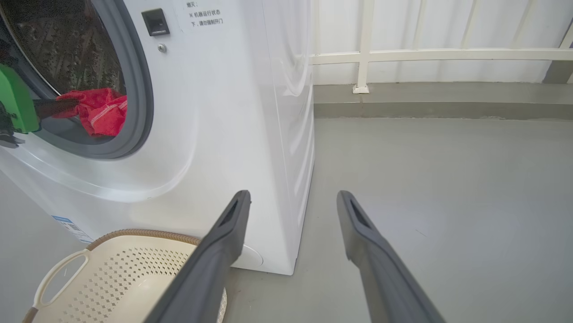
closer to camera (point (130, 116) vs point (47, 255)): Point (130, 116).
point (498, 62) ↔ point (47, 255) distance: 72.8 inches.
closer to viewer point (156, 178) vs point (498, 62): Point (156, 178).
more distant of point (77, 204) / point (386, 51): Point (386, 51).
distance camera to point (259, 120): 9.1 inches.
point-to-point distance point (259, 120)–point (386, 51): 39.1 inches.
